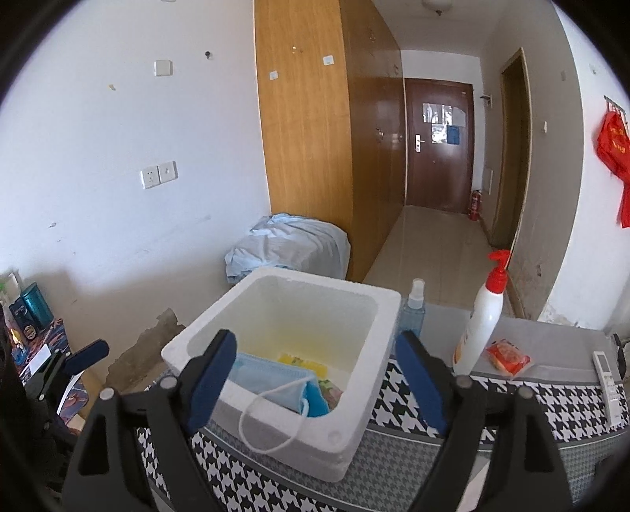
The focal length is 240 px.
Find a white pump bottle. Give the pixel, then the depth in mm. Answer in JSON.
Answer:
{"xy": [482, 315], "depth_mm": 247}

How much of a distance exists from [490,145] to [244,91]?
9.621 ft

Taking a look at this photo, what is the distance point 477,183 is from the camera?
9.262ft

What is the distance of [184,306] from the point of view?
3.661 feet

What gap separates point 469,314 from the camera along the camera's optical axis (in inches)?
16.07

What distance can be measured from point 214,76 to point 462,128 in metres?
3.251

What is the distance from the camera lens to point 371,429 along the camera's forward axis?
0.254 meters

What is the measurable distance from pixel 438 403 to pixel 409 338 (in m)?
0.038

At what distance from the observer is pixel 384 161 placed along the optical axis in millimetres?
1917

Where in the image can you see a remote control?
[608, 378]

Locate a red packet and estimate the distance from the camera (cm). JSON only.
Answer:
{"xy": [508, 356], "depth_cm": 28.0}

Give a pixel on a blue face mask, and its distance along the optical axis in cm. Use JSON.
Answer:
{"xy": [272, 380], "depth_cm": 20.6}

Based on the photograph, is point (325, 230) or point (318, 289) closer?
point (318, 289)

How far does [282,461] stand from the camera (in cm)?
20.6

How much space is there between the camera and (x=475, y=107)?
7.414 feet

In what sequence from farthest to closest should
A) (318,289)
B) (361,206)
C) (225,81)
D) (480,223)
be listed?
(480,223) > (361,206) > (225,81) > (318,289)

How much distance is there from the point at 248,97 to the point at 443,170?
2.971 metres

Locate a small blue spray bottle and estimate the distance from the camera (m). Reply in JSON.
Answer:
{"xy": [414, 310], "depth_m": 0.323}

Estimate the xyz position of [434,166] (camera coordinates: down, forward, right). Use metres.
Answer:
(-1.498, 3.033, 1.760)

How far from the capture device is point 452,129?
2.624 m

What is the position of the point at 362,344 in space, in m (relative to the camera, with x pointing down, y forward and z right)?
(0.090, 0.271, 0.055)

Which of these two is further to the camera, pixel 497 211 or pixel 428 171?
pixel 428 171
